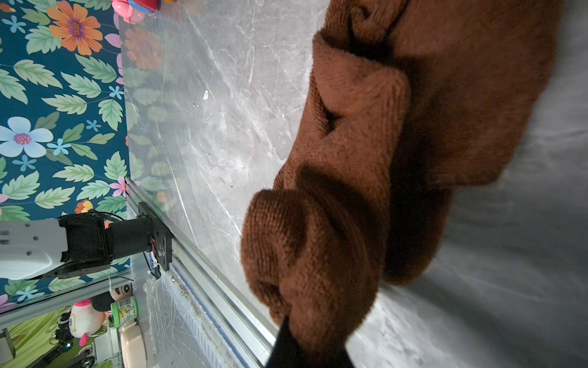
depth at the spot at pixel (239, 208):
20.8 cm.
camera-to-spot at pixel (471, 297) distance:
8.8 cm.
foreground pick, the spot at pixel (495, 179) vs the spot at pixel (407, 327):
The spot at pixel (495, 179).
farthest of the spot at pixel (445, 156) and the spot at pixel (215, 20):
The spot at pixel (215, 20).
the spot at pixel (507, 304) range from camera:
8.1 cm.
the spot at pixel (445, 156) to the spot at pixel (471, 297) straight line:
5.8 cm.
